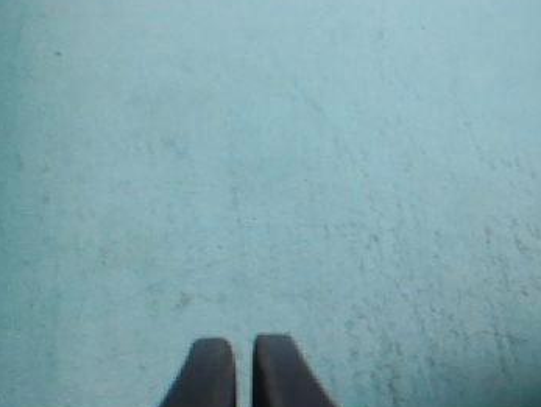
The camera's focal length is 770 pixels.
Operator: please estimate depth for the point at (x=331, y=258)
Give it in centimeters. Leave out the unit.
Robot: 39.0
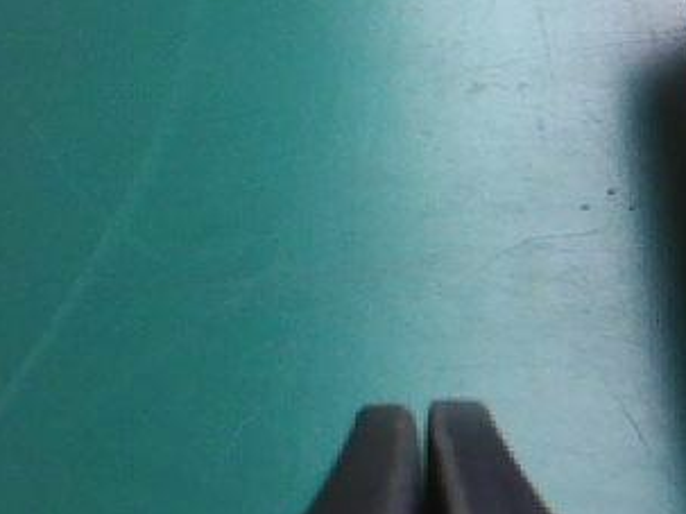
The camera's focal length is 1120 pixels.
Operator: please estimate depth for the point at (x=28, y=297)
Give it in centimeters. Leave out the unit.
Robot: 36.8
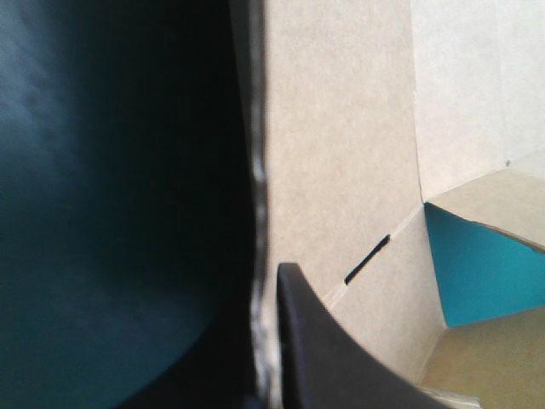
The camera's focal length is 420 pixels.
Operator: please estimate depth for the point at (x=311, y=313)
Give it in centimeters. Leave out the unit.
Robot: 8.8
